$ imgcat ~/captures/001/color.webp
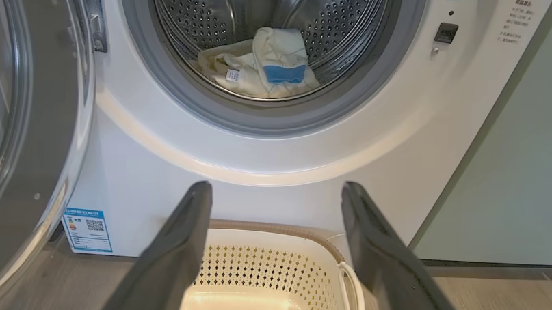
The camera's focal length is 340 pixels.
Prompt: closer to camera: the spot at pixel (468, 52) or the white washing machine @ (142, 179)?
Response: the spot at pixel (468, 52)

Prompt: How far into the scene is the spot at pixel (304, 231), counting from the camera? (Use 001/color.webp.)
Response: 53.5 cm

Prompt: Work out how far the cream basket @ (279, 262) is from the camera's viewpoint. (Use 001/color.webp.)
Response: 57.0 cm

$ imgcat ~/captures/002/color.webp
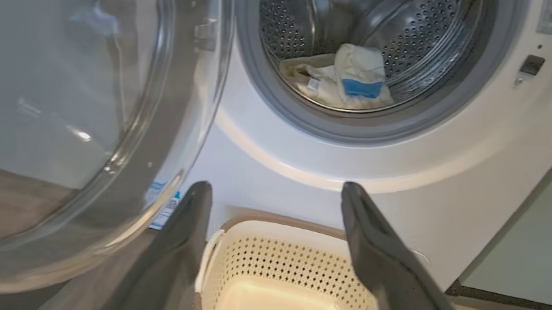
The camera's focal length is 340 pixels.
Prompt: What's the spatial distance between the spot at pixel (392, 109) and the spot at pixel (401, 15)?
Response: 28.3 cm

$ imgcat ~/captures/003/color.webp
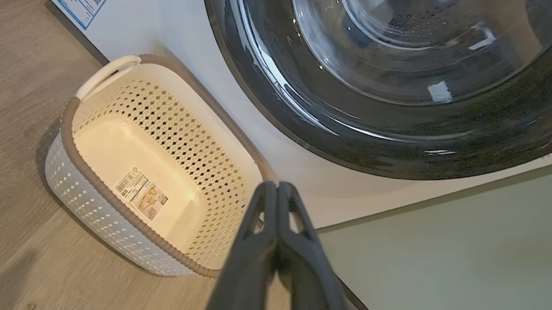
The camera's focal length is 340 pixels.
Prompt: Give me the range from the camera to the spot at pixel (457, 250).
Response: 56.6 cm

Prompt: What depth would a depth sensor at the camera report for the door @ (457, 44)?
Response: 36.9 cm

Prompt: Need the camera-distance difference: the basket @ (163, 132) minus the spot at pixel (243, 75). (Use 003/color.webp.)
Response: 12.6 cm

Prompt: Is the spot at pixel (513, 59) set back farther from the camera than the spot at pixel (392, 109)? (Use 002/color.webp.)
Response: no

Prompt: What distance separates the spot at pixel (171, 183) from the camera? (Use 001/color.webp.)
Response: 48.5 cm

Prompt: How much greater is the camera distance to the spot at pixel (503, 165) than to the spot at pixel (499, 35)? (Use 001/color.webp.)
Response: 12.3 cm

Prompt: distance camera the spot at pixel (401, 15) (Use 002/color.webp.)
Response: 67.4 cm

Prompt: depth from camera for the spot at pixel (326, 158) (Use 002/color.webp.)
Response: 50.7 cm

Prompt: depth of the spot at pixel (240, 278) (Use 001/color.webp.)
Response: 58.7 cm

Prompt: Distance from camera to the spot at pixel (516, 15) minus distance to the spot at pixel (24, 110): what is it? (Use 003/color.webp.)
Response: -12.2 cm

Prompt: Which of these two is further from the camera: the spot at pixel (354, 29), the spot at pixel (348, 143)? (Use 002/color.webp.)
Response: the spot at pixel (354, 29)

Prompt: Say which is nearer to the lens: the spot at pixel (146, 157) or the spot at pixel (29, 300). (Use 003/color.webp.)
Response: the spot at pixel (29, 300)

